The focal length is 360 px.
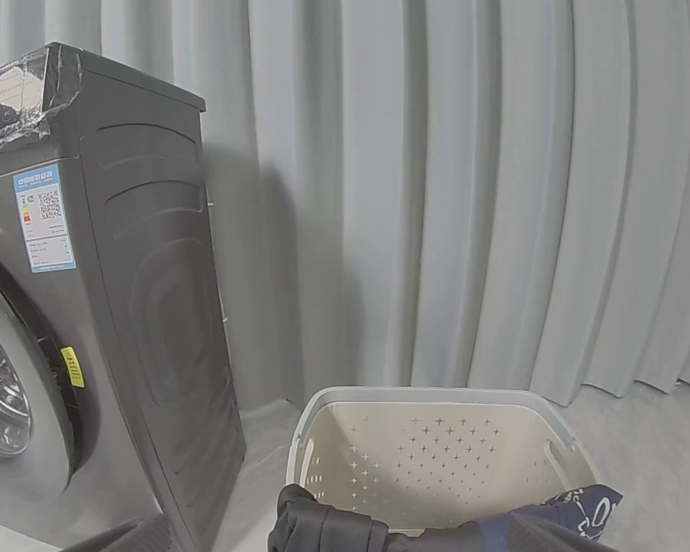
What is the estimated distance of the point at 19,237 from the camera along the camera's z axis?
1.040ft

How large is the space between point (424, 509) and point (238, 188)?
32.40 inches

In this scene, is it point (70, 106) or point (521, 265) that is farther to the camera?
point (521, 265)

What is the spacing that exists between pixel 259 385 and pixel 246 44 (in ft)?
2.969

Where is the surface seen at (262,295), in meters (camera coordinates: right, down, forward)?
(-0.222, 0.051, 0.967)

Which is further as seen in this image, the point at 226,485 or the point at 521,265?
the point at 521,265

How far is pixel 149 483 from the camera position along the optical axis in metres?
0.411

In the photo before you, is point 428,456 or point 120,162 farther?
point 428,456

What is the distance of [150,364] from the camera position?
17.59 inches

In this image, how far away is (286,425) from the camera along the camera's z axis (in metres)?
0.968

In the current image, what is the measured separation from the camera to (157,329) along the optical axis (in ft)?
1.561

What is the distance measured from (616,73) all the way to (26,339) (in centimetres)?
126.4

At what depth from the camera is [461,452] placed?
557 mm

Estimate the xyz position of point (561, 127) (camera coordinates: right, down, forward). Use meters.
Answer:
(0.528, -0.379, 0.809)

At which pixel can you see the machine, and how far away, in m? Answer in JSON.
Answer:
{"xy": [56, 319], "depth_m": 0.344}

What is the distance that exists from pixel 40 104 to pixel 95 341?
255 mm

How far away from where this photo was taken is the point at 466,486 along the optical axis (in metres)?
0.574

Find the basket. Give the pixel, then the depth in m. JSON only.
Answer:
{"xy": [433, 458], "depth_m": 0.566}

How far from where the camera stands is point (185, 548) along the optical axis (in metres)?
0.462
